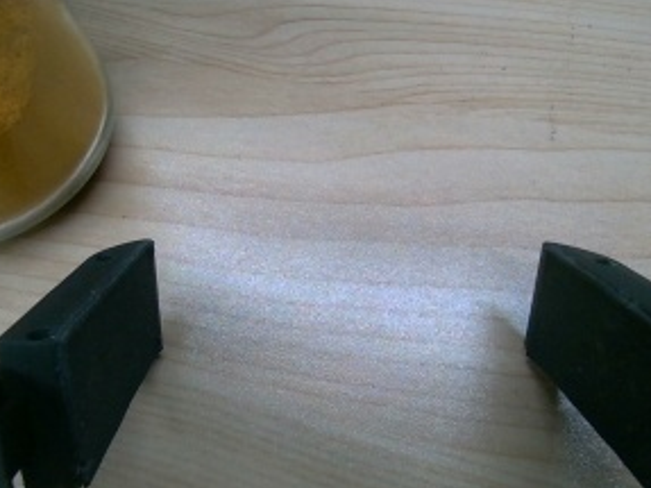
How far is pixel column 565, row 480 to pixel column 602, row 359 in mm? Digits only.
52
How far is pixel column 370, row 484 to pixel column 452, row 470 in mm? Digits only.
19
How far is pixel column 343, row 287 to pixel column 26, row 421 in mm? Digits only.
86
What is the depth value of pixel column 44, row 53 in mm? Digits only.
119
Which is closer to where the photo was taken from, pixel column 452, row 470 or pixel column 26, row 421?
pixel column 26, row 421
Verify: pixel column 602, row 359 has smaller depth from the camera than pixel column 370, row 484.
Yes.
